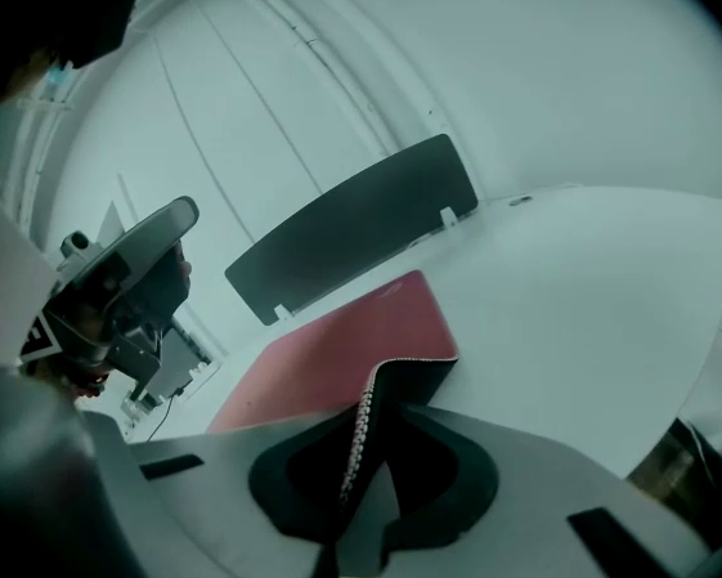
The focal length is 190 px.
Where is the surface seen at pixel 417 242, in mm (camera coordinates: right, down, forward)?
(164, -137, 545)

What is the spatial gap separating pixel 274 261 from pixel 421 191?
462 mm

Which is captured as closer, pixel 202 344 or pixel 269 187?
pixel 269 187

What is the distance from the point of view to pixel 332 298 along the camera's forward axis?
53.8 cm

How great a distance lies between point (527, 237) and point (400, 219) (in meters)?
0.327

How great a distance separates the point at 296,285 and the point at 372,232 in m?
0.273

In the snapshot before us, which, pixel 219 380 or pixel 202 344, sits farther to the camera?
pixel 202 344

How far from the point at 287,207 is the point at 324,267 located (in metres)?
0.263

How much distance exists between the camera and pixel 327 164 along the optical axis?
0.581m

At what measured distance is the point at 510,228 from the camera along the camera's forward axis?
0.308m

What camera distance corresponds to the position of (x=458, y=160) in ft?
1.495

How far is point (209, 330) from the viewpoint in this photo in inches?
29.58

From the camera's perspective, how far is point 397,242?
1.769ft

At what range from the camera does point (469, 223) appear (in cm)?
46.0

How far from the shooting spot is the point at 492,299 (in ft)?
0.623

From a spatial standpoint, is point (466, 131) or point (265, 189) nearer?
point (466, 131)

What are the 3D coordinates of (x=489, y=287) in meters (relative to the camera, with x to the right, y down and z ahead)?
(0.157, -0.003, 0.208)
